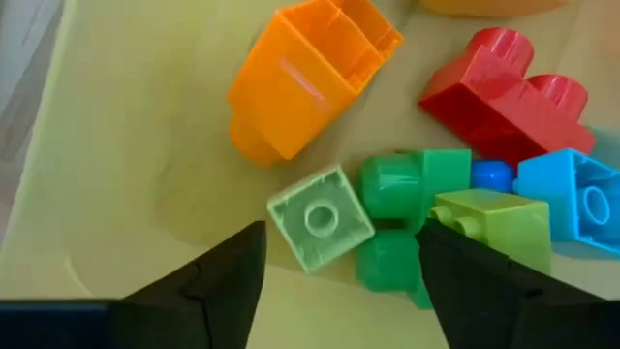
For the red block seen at <499, 92> to end up horizontally centred in the image, which way sideways does it need to move?
left
Where the red block seen at <499, 92> is the reference, is the orange hollow block seen at <310, 72> right or left of it in the photo?
left
Which way along the image's horizontal axis does the red block seen at <499, 92> need to go to meet the light green block seen at <320, 218>? Reply with left or right.
left
Would a 1 centimetre advance of the gripper push its fingertips past the spot where they're even with the red block seen at <499, 92>?
No
Considering only the vertical axis of the image, is the orange hollow block seen at <310, 72> down or up from the light green block seen at <320, 218>?
up
To be placed on the red block seen at <499, 92>, does the light green block seen at <320, 218> have to go down or up in the frame?
up
